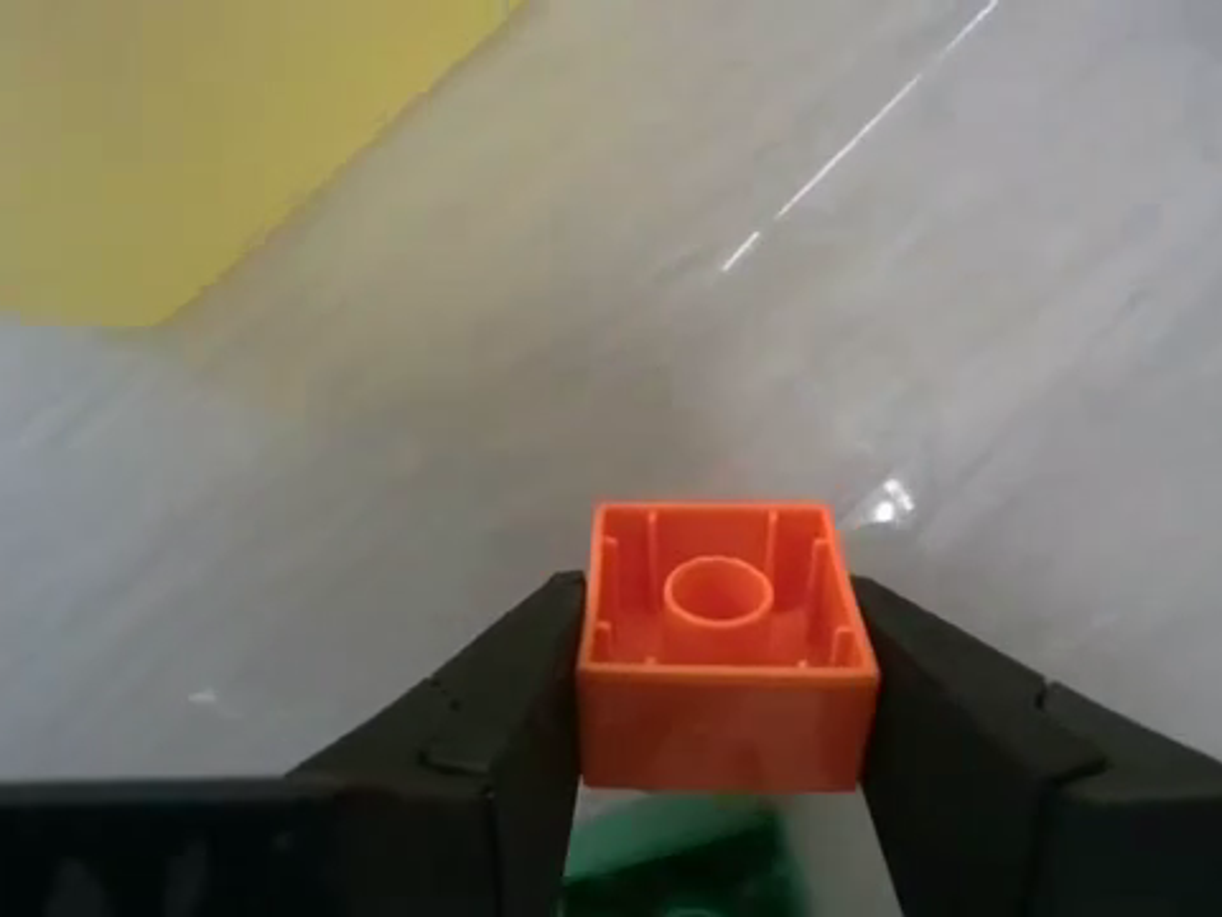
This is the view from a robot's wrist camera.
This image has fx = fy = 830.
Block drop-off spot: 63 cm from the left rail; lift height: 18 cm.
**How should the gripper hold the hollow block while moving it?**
Keep a firm, even grip on two opposite sides so it doesn't slip or tilt.

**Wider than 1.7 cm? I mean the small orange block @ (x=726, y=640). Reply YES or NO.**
YES

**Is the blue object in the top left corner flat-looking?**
It looks flat, but it's yellow, not blue.

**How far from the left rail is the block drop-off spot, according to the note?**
The note puts the drop-off spot 63 cm from the left rail.

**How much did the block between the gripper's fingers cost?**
Can't tell from the photo.

